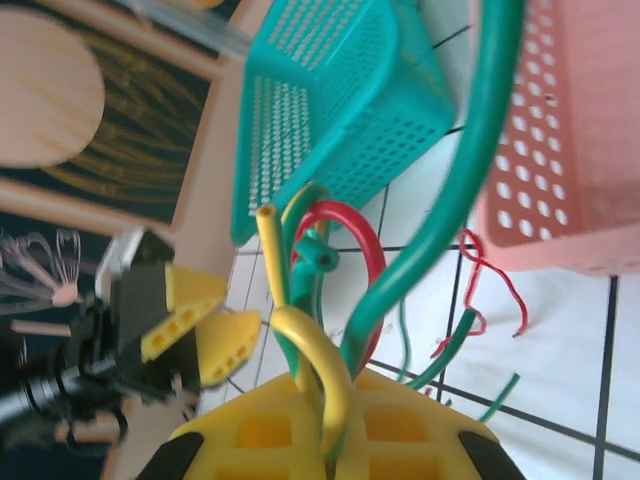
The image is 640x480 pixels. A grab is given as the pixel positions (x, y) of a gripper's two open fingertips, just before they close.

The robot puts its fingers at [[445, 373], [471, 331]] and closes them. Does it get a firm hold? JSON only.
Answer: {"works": false, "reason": "too_narrow"}

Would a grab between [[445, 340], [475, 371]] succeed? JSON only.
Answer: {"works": true}

